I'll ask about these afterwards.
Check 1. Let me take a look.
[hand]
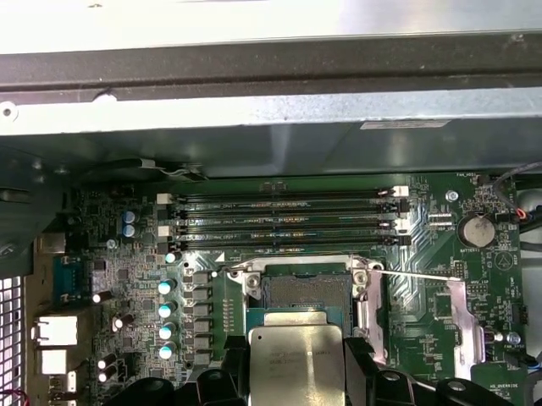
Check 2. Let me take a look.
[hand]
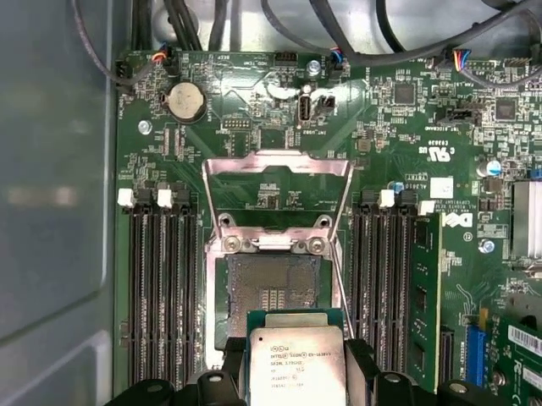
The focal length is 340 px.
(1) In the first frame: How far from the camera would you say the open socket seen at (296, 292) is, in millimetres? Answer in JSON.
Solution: {"value_mm": 218}
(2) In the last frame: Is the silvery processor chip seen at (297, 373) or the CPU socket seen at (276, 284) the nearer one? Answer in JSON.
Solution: {"value": "silvery processor chip"}
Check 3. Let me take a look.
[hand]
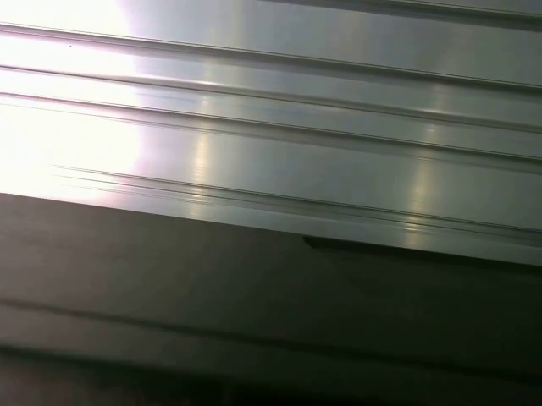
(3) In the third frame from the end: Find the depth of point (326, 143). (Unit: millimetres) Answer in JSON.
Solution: {"value_mm": 141}
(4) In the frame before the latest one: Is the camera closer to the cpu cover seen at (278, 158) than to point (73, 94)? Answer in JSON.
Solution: {"value": true}
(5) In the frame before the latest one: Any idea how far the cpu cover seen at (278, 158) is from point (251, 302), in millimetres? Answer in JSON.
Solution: {"value_mm": 91}
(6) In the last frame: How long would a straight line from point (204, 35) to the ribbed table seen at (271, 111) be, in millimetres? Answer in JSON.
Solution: {"value_mm": 58}
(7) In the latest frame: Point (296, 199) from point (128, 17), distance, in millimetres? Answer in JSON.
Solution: {"value_mm": 146}
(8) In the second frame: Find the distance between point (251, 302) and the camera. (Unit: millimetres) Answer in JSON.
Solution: {"value_mm": 186}
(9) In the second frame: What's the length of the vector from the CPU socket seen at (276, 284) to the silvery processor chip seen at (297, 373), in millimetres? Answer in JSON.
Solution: {"value_mm": 57}
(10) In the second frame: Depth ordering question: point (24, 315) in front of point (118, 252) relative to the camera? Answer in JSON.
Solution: {"value": true}
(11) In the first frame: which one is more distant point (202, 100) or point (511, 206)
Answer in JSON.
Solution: {"value": "point (511, 206)"}
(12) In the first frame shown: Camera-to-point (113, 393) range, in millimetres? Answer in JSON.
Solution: {"value_mm": 217}
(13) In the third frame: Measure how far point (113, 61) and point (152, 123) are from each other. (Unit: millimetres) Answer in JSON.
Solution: {"value_mm": 43}
